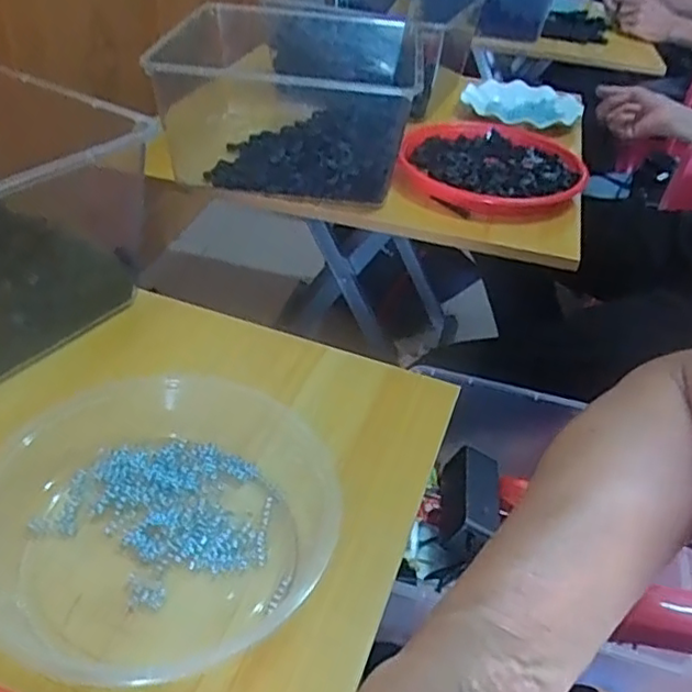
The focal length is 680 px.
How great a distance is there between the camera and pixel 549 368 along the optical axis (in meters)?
0.853

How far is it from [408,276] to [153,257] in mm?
608

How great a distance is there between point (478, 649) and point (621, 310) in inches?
27.65

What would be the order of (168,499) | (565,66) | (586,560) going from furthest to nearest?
(565,66), (168,499), (586,560)

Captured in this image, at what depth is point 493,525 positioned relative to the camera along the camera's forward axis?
2.414 feet

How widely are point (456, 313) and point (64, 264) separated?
0.938m

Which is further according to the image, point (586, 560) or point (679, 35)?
point (679, 35)

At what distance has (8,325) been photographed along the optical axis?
0.494 metres

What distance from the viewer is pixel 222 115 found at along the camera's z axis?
3.200ft

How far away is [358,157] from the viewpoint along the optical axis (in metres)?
0.777

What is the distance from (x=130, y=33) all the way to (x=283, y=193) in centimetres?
87.1

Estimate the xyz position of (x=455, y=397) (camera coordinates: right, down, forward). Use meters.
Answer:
(0.084, 0.039, 0.520)

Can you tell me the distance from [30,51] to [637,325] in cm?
95.6

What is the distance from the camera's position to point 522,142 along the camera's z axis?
3.108ft

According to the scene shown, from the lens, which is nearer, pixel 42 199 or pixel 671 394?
pixel 671 394

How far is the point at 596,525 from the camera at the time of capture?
0.304 m

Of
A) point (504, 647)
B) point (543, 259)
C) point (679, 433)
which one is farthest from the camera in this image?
point (543, 259)

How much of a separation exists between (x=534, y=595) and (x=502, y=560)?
0.019 meters

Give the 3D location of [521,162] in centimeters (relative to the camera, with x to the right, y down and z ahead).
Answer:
(23.3, -24.4, 90.2)

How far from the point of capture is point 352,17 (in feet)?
3.286

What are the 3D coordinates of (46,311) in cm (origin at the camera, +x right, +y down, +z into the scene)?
(-22.0, -2.5, 49.8)

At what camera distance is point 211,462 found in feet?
1.395

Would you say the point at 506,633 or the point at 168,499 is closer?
the point at 506,633
